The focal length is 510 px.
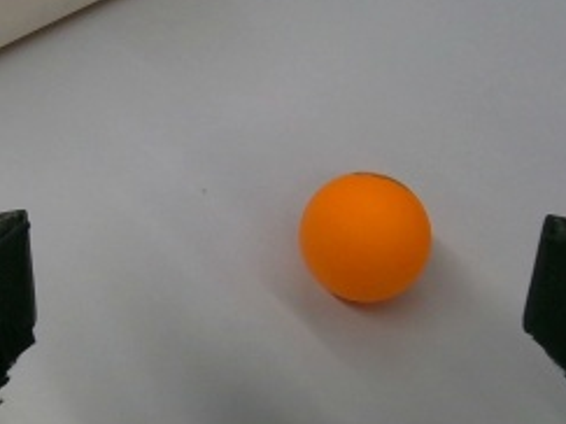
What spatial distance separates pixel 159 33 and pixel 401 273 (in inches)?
6.82

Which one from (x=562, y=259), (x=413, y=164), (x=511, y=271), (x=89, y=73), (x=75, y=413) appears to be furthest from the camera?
(x=89, y=73)

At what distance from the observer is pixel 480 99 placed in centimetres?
23.0

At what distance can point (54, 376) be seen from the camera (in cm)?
15.1

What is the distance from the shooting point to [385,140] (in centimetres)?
21.3

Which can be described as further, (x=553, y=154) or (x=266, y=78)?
(x=266, y=78)

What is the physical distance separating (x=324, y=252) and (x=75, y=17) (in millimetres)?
193

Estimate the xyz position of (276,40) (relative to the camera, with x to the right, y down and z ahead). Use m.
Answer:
(-0.004, -0.085, 0.249)

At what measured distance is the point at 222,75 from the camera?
0.761 ft

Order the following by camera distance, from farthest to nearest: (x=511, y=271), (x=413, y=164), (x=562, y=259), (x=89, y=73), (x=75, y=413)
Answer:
(x=89, y=73), (x=413, y=164), (x=511, y=271), (x=75, y=413), (x=562, y=259)

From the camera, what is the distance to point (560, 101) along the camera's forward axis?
0.230m

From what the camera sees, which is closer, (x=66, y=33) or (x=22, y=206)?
(x=22, y=206)

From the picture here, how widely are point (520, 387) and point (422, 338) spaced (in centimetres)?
2.9

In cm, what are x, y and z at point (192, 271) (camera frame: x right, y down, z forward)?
(-3.2, 2.0, 17.4)

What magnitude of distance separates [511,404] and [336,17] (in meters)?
0.192

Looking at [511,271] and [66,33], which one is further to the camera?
[66,33]

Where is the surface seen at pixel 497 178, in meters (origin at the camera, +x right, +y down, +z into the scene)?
(0.082, -0.013, 0.204)

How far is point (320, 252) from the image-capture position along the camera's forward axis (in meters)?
0.155

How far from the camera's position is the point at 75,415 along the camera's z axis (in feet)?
0.476

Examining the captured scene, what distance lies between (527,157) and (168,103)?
0.491 ft

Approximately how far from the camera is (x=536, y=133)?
218mm

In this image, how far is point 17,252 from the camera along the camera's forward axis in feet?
0.221

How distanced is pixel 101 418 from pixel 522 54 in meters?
0.238
